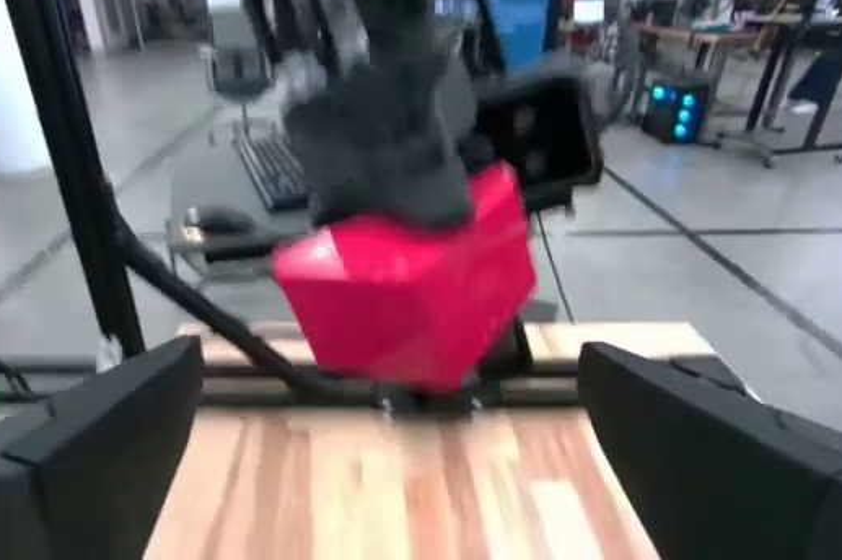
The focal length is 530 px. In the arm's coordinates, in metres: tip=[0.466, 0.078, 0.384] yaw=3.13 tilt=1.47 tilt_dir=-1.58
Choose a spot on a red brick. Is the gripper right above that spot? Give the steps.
Red brick: at (411, 292)
Spot straight below the gripper: below the image
Error right in the image: about 0.003 m
Error up in the image: about 0.005 m
Image right, in the arm's axes = (cos(yaw), sin(yaw)) = (cos(3.13), sin(3.13)) = (-1.000, 0.012)
Image up, in the arm's axes = (-sin(yaw), cos(yaw)) = (-0.012, -1.000)
Move = error right * image right + error up * image up = 0.003 * (-1.000, 0.012) + 0.005 * (-0.012, -1.000) = (-0.003, -0.005) m
Goal = tip + move = (0.466, 0.078) + (-0.003, -0.005) = (0.463, 0.073) m
Distance to move = sqrt((-0.003)^2 + (-0.005)^2) = 0.006 m
Lined up (within 0.02 m)? 0.006 < 0.02, so yes
